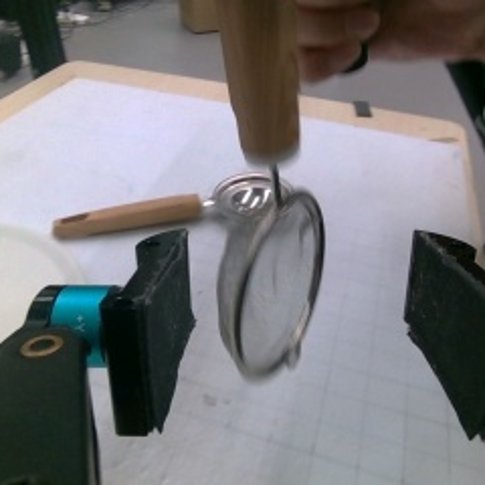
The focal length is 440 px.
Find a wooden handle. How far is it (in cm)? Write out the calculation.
Location: (180, 207)
Opposite edges: (52, 228), (200, 205)
Span in pixels = √((200 - 52)² + (228 - 205)²) = 150 px
Real span ≈ 11.7 cm
Depth = focal length · real span / span in pixels = 440 · 11.7 / 150 = 34.3 cm
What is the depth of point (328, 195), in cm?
41.5
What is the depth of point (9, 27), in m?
2.087
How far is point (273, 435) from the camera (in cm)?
24.1
